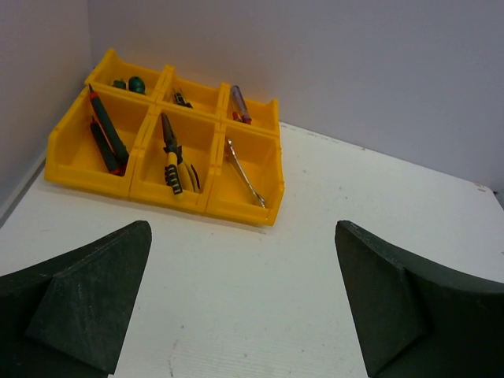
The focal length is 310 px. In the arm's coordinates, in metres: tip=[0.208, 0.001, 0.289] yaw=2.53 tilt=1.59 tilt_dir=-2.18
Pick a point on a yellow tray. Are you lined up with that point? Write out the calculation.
Yellow tray: at (84, 161)
Where the gripper would land if lowered straight down: (171, 362)
Offset right in the picture ≈ -0.189 m
Offset up in the picture ≈ 0.279 m
Picture right, in the arm's axes = (cos(yaw), sin(yaw)) = (cos(2.53), sin(2.53)) = (-0.819, 0.574)
Picture up, in the arm's axes = (-sin(yaw), cos(yaw)) = (-0.574, -0.819)
Move = offset right * picture right + offset up * picture up = -0.189 * (-0.819, 0.574) + 0.279 * (-0.574, -0.819) = (-0.005, -0.337) m
Goal = tip + move = (0.208, 0.001) + (-0.005, -0.337) = (0.203, -0.336) m
Distance to move = sqrt((-0.005)^2 + (-0.337)^2) = 0.337 m
Lined up (within 0.02 m)? 0.337 >= 0.02, so no
